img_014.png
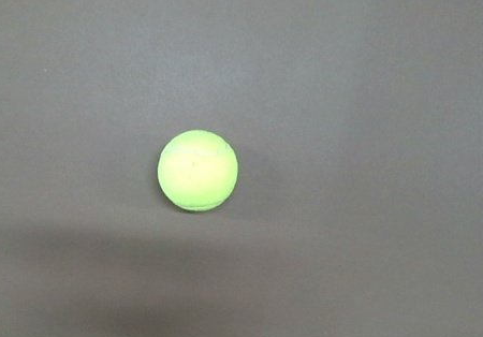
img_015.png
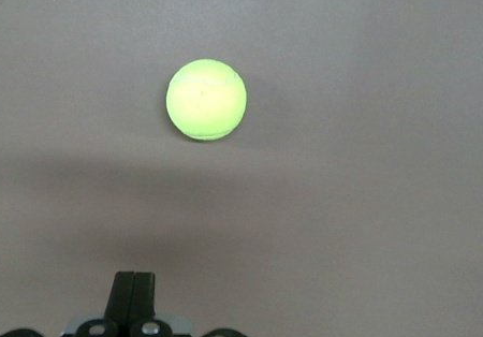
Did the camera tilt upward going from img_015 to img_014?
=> Yes.
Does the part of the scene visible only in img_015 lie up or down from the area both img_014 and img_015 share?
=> Down.
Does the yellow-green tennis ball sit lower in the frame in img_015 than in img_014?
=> No.
